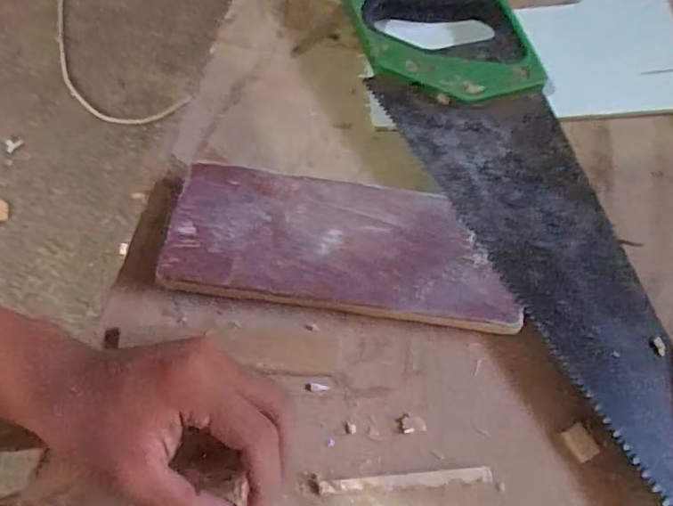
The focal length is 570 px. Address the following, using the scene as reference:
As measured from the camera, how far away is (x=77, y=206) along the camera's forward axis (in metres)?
1.25

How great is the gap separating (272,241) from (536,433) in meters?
0.19

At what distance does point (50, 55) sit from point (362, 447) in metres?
1.43

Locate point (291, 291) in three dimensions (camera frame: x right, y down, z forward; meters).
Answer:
(-0.027, 0.024, 0.349)

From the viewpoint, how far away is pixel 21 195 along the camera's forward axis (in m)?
1.26

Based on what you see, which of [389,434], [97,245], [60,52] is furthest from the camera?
[60,52]

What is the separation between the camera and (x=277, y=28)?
45.0cm

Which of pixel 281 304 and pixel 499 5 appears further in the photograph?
pixel 499 5

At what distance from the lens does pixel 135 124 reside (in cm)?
131.1

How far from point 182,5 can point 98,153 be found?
44.6 cm

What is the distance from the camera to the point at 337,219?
0.36 m

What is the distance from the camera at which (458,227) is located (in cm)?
36.2

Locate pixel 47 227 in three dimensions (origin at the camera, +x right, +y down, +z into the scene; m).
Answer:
(-0.624, -0.055, 1.233)

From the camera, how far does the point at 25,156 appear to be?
1.30 metres

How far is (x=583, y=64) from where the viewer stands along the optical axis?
411 millimetres

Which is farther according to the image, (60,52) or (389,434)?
(60,52)

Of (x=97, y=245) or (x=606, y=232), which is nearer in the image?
(x=606, y=232)

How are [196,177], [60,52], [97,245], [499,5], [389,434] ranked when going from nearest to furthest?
[389,434]
[196,177]
[499,5]
[97,245]
[60,52]

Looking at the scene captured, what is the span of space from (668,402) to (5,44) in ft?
5.32

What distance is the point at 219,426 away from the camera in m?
0.27

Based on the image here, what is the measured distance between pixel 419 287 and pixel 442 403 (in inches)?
2.75

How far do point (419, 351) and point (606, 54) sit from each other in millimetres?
256

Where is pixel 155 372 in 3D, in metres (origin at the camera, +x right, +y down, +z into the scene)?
(-0.087, 0.058, 0.275)
